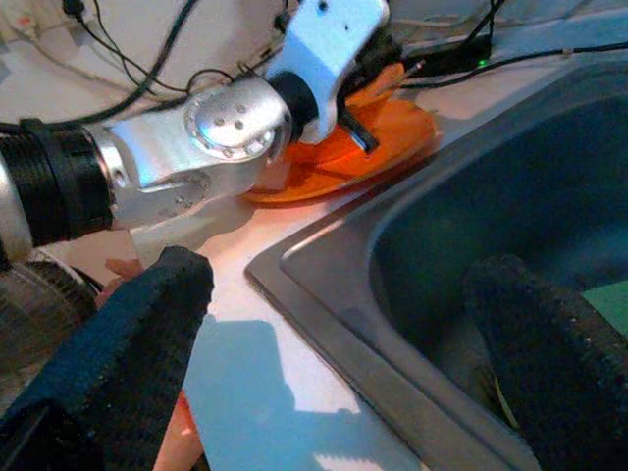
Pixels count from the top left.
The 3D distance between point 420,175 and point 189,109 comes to 19 centimeters.
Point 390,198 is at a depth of 31 centimeters.
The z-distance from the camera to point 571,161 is 36 centimeters.
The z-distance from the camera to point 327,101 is 25 centimeters.
